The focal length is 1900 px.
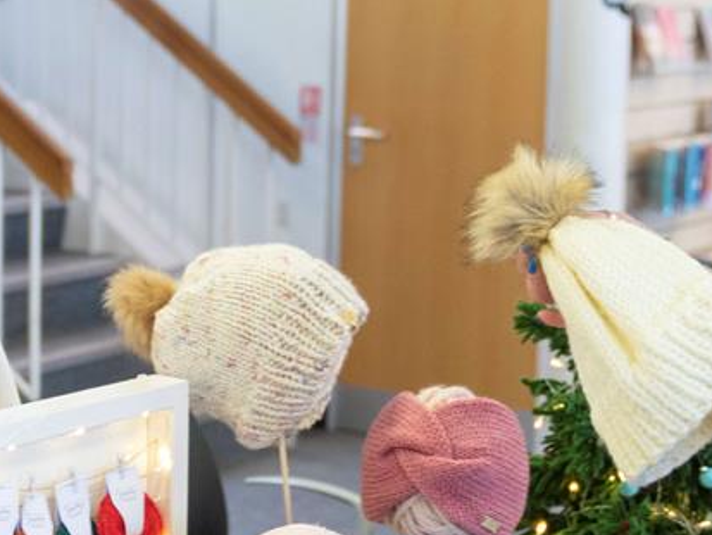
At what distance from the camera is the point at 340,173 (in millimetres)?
6516

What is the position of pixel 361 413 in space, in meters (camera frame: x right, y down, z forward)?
(0.02, 0.51, 6.56)

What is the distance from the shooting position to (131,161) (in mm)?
6756

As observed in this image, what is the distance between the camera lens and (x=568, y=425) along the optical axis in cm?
206

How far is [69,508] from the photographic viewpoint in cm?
160

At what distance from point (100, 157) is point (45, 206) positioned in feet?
0.86

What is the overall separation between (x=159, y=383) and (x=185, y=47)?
184 inches

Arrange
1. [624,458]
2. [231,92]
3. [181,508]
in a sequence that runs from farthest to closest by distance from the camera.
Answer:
[231,92]
[181,508]
[624,458]

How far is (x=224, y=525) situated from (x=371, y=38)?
4076 millimetres

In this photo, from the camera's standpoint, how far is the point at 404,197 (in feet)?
21.0

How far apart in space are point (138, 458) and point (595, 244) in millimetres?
488

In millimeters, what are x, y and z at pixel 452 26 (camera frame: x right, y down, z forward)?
(317, -791, 6257)

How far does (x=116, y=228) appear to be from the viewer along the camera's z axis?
6.76 m

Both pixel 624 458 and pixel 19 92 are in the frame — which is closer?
pixel 624 458

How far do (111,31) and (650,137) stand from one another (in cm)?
195

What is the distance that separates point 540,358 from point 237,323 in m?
4.35

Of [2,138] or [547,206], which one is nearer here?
[547,206]

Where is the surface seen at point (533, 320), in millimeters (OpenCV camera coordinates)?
(184, 55, 1966)

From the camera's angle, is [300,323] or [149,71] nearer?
[300,323]

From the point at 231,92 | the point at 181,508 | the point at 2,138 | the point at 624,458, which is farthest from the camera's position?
the point at 231,92

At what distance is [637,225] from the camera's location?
1.55 meters

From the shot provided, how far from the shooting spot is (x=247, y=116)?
6.37 meters

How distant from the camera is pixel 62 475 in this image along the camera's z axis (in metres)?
1.61
